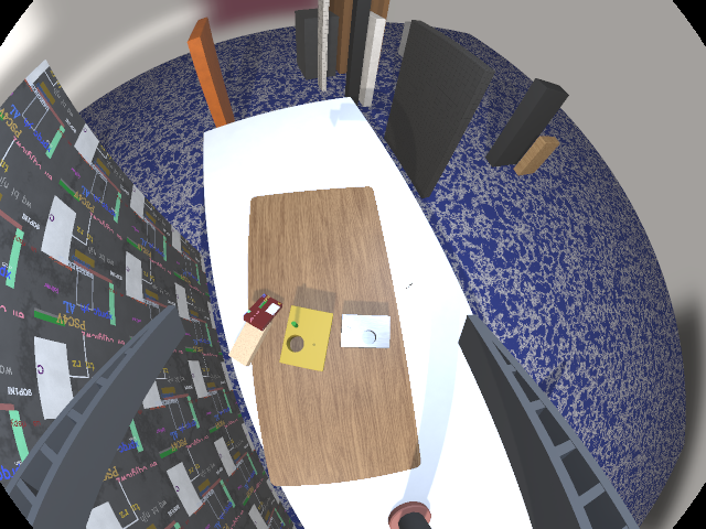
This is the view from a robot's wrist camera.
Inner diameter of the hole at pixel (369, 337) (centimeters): 2.7 cm
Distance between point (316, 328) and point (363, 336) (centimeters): 9.3 cm
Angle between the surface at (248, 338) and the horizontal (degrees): 0°
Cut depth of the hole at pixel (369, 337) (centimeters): 1.5 cm
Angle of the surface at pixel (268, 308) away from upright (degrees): 57°
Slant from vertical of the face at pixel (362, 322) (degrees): 90°
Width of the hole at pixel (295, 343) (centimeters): 3.2 cm
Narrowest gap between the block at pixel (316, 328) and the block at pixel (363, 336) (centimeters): 1.6 cm
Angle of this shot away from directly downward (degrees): 22°
